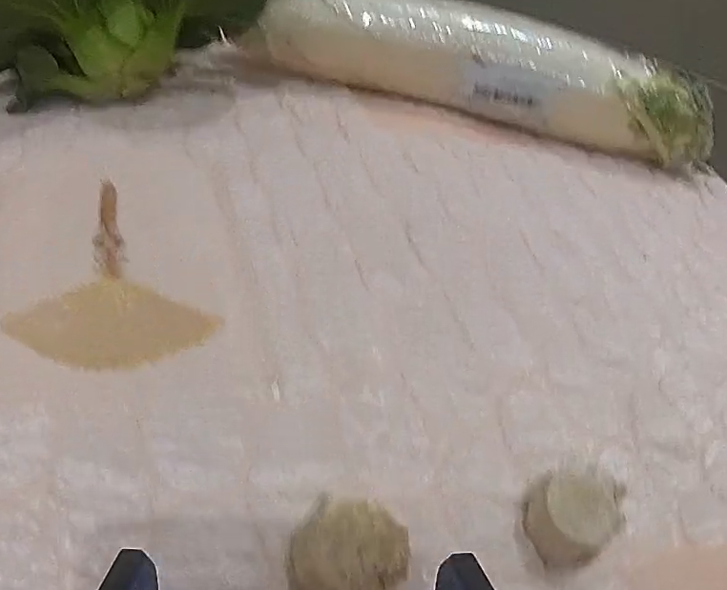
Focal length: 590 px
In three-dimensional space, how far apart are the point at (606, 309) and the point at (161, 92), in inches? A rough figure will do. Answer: Looks like 10 in.
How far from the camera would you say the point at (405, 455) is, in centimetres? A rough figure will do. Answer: That's 17 cm.
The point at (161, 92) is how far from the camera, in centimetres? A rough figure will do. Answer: It's 31 cm away.
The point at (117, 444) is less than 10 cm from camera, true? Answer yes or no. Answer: no
